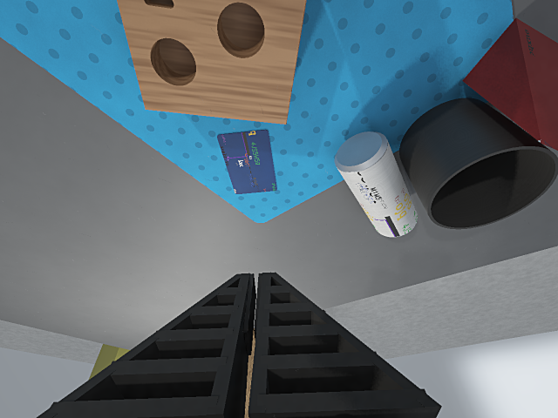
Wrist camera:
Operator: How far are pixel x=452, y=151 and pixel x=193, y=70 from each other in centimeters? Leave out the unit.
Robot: 22
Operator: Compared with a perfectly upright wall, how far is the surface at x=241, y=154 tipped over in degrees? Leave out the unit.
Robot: 90
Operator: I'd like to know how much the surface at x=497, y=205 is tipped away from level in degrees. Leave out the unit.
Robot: 89
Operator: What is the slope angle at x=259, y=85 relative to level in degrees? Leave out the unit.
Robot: 0
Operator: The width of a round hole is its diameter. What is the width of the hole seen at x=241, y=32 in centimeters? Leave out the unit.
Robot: 3
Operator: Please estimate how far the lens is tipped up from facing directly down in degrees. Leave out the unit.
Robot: 47
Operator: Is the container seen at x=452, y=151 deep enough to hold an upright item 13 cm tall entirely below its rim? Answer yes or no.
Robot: No.
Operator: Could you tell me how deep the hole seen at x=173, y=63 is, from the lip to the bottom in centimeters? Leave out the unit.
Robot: 2
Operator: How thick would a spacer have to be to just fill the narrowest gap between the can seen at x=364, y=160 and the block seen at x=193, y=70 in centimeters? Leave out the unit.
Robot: 7
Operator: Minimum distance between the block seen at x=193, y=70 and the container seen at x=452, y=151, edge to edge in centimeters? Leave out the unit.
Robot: 13
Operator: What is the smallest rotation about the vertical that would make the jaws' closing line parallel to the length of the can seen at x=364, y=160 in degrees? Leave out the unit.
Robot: 58
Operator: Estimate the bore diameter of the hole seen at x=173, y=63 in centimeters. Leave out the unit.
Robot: 3
